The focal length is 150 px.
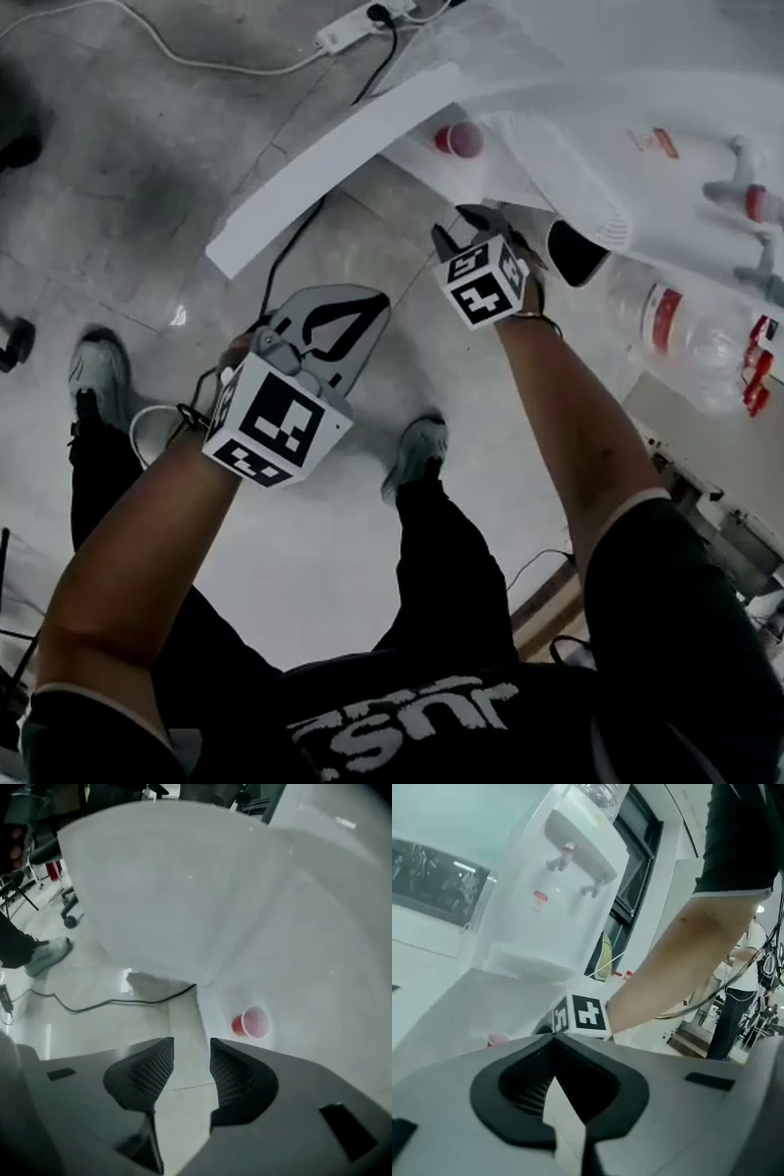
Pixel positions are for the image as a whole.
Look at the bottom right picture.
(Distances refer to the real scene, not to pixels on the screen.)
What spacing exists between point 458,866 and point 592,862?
2.813 ft

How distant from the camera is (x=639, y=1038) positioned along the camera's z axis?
1244 mm

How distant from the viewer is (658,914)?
1361mm

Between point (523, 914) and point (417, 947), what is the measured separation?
0.510 metres

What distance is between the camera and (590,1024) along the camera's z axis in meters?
0.195

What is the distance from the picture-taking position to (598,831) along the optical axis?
268 millimetres

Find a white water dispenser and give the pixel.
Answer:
(559, 861)

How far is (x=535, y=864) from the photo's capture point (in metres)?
0.227

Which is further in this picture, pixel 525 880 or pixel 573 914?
pixel 573 914

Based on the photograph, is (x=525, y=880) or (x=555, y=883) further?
(x=555, y=883)

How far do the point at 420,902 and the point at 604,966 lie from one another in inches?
48.41

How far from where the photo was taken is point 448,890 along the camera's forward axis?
1.736 ft

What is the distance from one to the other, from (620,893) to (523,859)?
1.617m

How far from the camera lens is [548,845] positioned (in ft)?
0.721

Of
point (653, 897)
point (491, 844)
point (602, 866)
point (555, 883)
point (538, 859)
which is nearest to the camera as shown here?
point (538, 859)

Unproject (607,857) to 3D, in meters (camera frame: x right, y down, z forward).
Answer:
(0.070, -0.317, 0.325)

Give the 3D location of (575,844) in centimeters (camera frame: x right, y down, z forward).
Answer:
(-1.0, -29.6, 25.1)

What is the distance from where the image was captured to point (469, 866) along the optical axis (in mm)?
532
